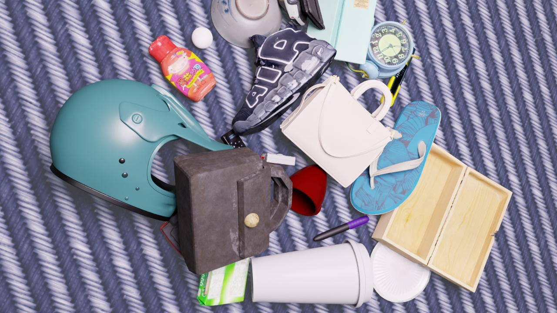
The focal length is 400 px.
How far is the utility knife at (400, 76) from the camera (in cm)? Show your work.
Edge pixels: (418, 56), (391, 105)
Real span across the line of sight ≈ 12.7 cm
Apparent span = √((418 − 391)² + (105 − 56)²) = 56 px
Depth = focal length × real span / apparent span = 400 × 12.7 / 56 = 90.7 cm
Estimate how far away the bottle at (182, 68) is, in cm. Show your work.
Edge pixels: (153, 41), (208, 93)
Real span across the line of sight ≈ 14.3 cm
Apparent span = √((208 − 153)² + (93 − 41)²) = 76 px
Depth = focal length × real span / apparent span = 400 × 14.3 / 76 = 75.3 cm
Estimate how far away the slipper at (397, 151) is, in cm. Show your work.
Edge pixels: (436, 106), (364, 213)
Real span across the line of sight ≈ 27.4 cm
Apparent span = √((436 − 364)² + (213 − 106)²) = 129 px
Depth = focal length × real span / apparent span = 400 × 27.4 / 129 = 85.0 cm
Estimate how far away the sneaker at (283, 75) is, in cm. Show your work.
Edge pixels: (286, 27), (263, 129)
Real span across the line of sight ≈ 20.3 cm
Apparent span = √((286 − 263)² + (129 − 27)²) = 105 px
Depth = focal length × real span / apparent span = 400 × 20.3 / 105 = 77.3 cm
